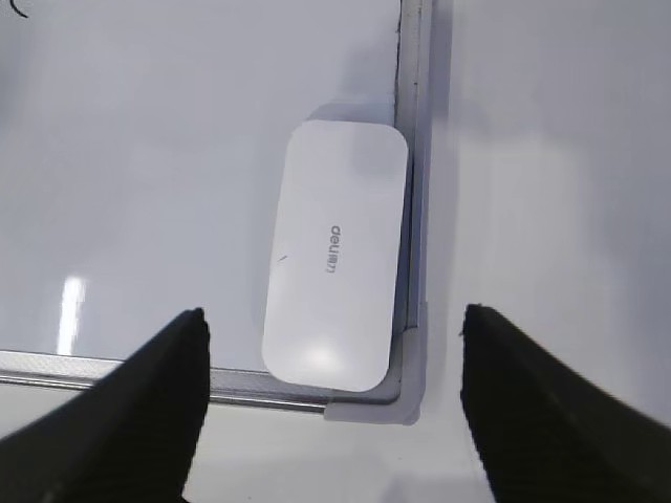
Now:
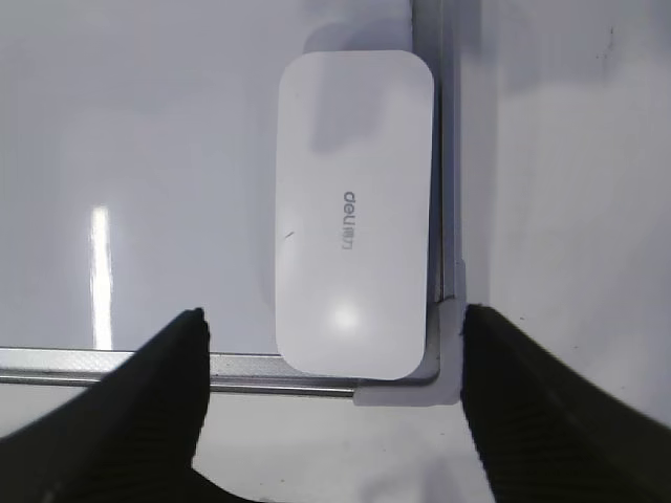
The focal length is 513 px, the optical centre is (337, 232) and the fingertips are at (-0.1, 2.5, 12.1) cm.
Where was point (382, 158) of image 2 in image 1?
[364, 202]
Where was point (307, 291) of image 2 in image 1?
[293, 307]
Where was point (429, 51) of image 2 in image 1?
[406, 129]
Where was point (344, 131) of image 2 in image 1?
[335, 179]
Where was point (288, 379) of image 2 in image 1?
[266, 394]
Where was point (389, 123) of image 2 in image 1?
[371, 176]
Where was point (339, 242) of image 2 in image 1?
[324, 266]
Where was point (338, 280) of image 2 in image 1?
[320, 299]
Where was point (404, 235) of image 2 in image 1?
[378, 264]
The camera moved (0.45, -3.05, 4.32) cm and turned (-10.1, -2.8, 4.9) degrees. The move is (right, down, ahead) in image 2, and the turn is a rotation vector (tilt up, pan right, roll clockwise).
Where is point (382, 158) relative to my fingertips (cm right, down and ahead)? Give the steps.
In image 1: (364, 202)
Lens distortion: small
Without the rotation = (364, 202) rotated by (10.1, 2.8, -4.9) degrees = (384, 106)
Disparity in y = 106 - 158 = -52 px
Pixels from centre = 106 - 232 = -126 px
Depth = (focal length * move down - pixels from centre * move ahead) / disparity = (513 * (-3.05) - (-126) * 4.32) / (-52) = (-1564.65 - (-544.32)) / (-52) = -1020.33 / (-52) = 19.6 cm
Right of the camera = (x - centre x) * depth / focal length = (382 - 337) * 19.6 / 513 = 1.7 cm
Down from the camera = (y - centre y) * depth / focal length = (158 - 232) * 19.6 / 513 = -2.8 cm
From the fingertips = (right, down, depth) - fingertips = (1.7, -2.8, 19.6) - (-0.1, 2.5, 12.1) = (1.8, -5.3, 7.5) cm
Would closing now pinch that exact spot? no
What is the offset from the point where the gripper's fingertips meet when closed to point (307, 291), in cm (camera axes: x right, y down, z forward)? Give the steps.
In image 1: (293, 307)
Lens distortion: small
Without the rotation = (293, 307) rotated by (10.1, 2.8, -4.9) degrees = (321, 218)
Disparity in y = 218 - 291 = -73 px
Pixels from centre = 218 - 232 = -14 px
Depth = (focal length * move down - pixels from centre * move ahead) / disparity = (513 * (-3.05) - (-14) * 4.32) / (-73) = (-1564.65 - (-60.48)) / (-73) = -1504.17 / (-73) = 20.6 cm
Right of the camera = (x - centre x) * depth / focal length = (307 - 337) * 20.6 / 513 = -1.2 cm
Down from the camera = (y - centre y) * depth / focal length = (291 - 232) * 20.6 / 513 = 2.4 cm
From the fingertips = (right, down, depth) - fingertips = (-1.2, 2.4, 20.6) - (-0.1, 2.5, 12.1) = (-1.1, -0.1, 8.5) cm
Would closing now pinch that exact spot? no
